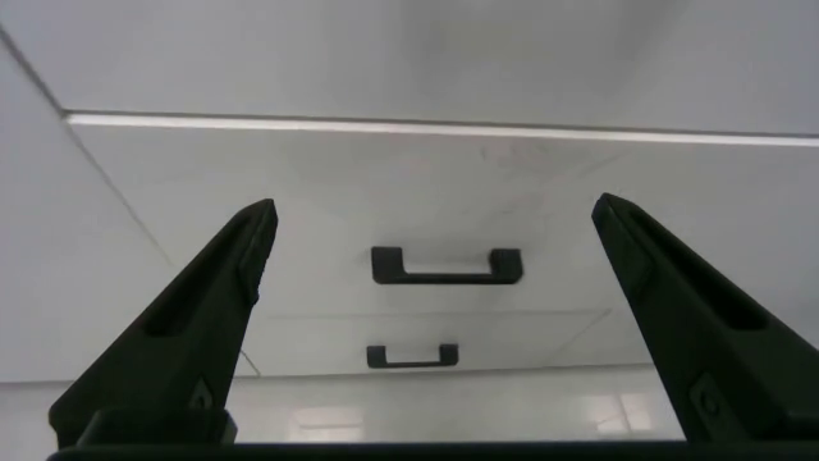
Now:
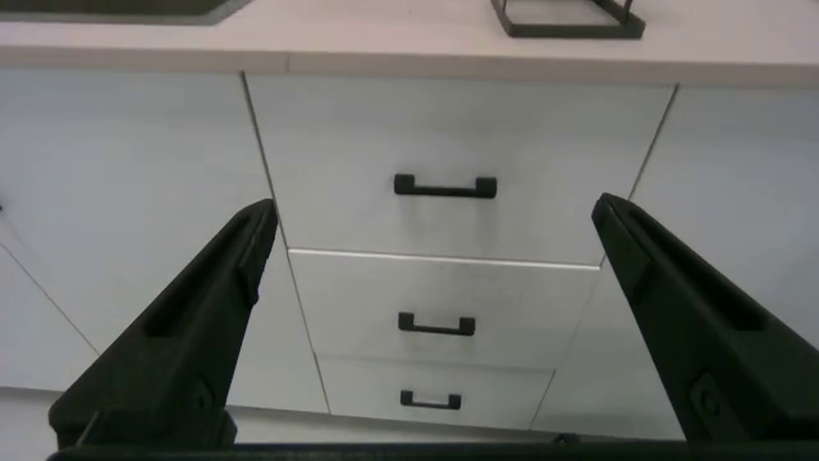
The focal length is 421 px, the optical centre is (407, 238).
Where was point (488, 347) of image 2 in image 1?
[516, 289]
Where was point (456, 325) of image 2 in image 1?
[473, 263]
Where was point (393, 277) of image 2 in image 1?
[363, 185]
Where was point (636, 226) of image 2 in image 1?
on the gripper
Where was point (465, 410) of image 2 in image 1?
[460, 363]
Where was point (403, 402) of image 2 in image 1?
[373, 365]
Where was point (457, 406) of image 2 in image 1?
[452, 362]
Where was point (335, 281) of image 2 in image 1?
[237, 200]
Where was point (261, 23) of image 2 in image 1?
out of view
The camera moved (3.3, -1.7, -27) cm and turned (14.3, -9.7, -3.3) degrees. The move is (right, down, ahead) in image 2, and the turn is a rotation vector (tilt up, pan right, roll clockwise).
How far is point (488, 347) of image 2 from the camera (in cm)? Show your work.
In image 1: (516, 289)
Lens distortion: small
With the camera's turn undone = (516, 289) rotated by (-14.3, 9.7, 3.3) degrees = (601, 418)
Parallax in x = 601 - 488 = 113 px
Pixels from centre = 601 - 407 = 194 px
Depth = (focal length × move right - pixels from centre × move ahead) / parallax = (421 × 3.3 - 194 × (-27)) / 113 = (1389.3 - (-5238)) / 113 = 6627.3 / 113 = 58.6 cm
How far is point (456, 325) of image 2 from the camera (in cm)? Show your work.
In image 1: (473, 263)
Lens distortion: small
With the camera's turn undone = (473, 263) rotated by (-14.3, 9.7, 3.3) degrees = (550, 383)
Parallax in x = 550 - 456 = 94 px
Pixels from centre = 550 - 407 = 143 px
Depth = (focal length × move right - pixels from centre × move ahead) / parallax = (421 × 3.3 - 143 × (-27)) / 94 = (1389.3 - (-3861)) / 94 = 5250.3 / 94 = 55.9 cm
